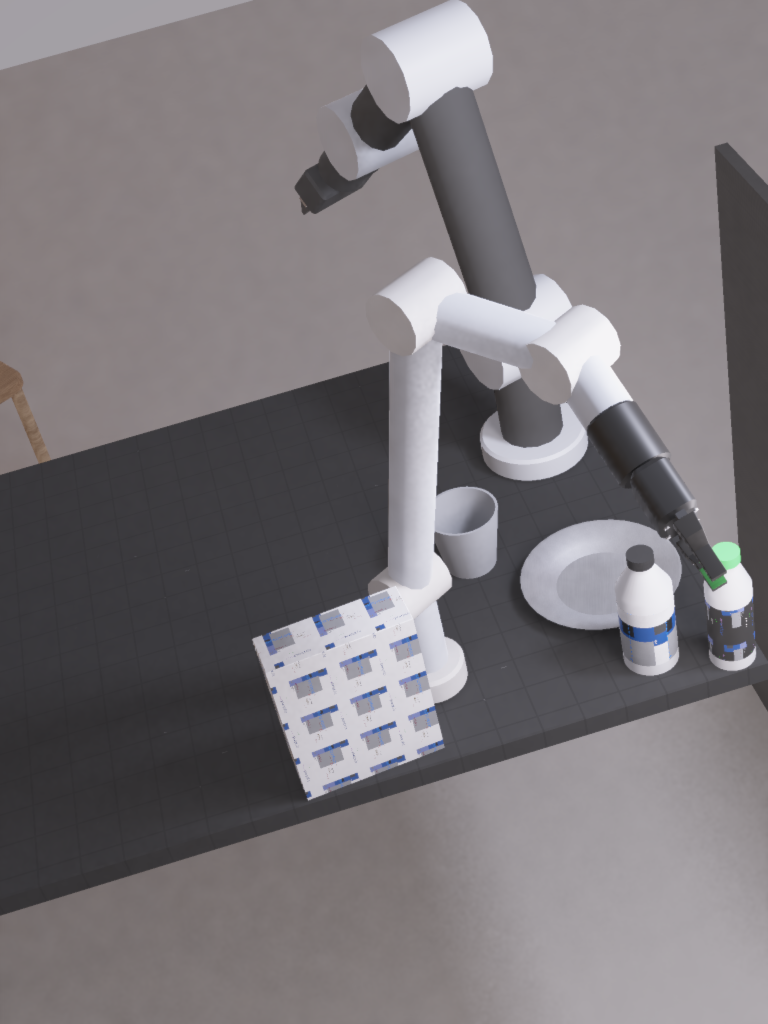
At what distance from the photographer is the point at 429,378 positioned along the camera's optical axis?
1.48m

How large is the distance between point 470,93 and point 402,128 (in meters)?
0.18

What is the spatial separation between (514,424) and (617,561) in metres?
0.25

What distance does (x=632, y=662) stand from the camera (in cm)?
179.1

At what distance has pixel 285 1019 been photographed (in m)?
2.60

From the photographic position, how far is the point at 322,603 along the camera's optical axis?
6.515 ft

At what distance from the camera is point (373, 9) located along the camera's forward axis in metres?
5.72

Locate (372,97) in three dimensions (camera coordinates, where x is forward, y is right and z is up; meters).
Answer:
(2.004, -0.014, 0.522)

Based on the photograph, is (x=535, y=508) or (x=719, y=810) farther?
(x=719, y=810)

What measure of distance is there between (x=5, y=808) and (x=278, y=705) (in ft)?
1.29

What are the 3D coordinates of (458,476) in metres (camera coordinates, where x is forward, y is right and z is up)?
(2.127, 0.100, 0.047)

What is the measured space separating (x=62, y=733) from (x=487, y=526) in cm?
56.4

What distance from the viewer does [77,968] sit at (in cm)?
275.5

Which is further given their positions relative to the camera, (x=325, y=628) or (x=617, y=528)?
(x=617, y=528)

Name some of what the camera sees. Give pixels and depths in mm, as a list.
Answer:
- plate [588,571]: 1934 mm
- cup [466,518]: 1994 mm

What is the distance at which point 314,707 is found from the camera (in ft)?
5.47

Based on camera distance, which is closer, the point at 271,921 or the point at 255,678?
the point at 255,678

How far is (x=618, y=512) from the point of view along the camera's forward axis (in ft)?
6.60
